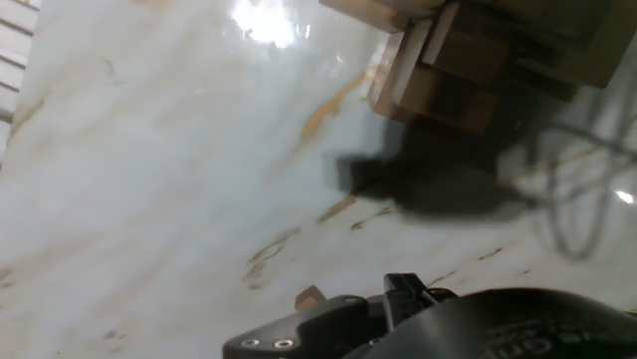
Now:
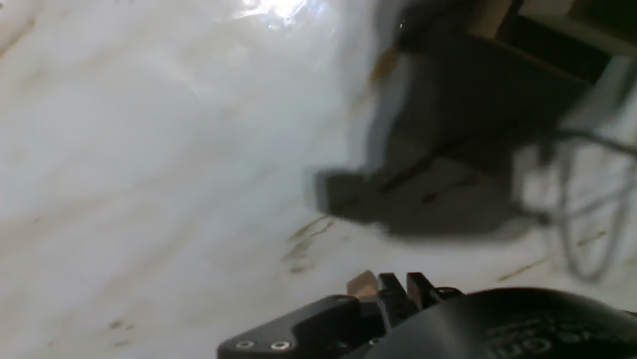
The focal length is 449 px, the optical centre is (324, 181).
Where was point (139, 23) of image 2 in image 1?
[124, 101]
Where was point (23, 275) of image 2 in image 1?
[36, 297]
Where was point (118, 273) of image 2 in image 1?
[112, 293]
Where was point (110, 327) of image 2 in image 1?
[106, 337]
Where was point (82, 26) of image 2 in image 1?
[80, 104]
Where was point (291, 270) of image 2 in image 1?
[249, 287]
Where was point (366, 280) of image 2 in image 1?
[310, 293]
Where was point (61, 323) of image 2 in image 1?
[66, 336]
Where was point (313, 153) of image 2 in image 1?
[262, 193]
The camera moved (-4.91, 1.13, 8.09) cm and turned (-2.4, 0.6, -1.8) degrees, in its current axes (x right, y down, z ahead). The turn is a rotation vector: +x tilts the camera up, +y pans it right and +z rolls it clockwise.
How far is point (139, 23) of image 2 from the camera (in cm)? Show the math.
Same point in image 1: (124, 101)
Lens distortion: small
With the camera's turn undone = (124, 101) rotated by (2.4, -0.6, 1.8) degrees = (120, 75)
Disparity in y = 75 - 23 = 52 px
Pixels from centre = 75 - 181 = -106 px
Depth = (focal length * move down - pixels from centre * move ahead) / disparity = (449 * 1.13 - (-106) * 8.09) / 52 = (507.37 - (-857.54)) / 52 = 1364.91 / 52 = 26.2 cm
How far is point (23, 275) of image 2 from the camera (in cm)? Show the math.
Same point in image 1: (36, 297)
Lens distortion: small
With the camera's turn undone = (36, 297) rotated by (2.4, -0.6, 1.8) degrees = (29, 269)
Disparity in x = 29 - 23 = 6 px, too small to triangulate
Depth: about 32.6 cm
